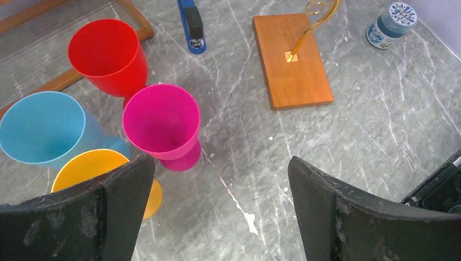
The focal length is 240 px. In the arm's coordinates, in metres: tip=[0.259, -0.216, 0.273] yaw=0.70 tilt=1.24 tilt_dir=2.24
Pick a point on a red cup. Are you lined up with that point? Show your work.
Red cup: at (106, 54)
Spot straight below the gripper: (212, 195)
Offset right in the image ≈ -0.157 m
Offset up in the image ≈ 0.177 m
Image right, in the arm's axes = (cos(yaw), sin(yaw)) = (cos(0.70), sin(0.70)) = (0.765, 0.644)
Image up, in the arm's axes = (-sin(yaw), cos(yaw)) = (-0.644, 0.765)
Move = offset right * image right + offset up * image up = -0.157 * (0.765, 0.644) + 0.177 * (-0.644, 0.765) = (-0.234, 0.034) m
Goal = tip + move = (0.259, -0.216) + (-0.234, 0.034) = (0.025, -0.182) m
Distance to move = sqrt((-0.234)^2 + 0.034^2) = 0.236 m
Lined up (within 0.02 m)? 0.236 >= 0.02, so no
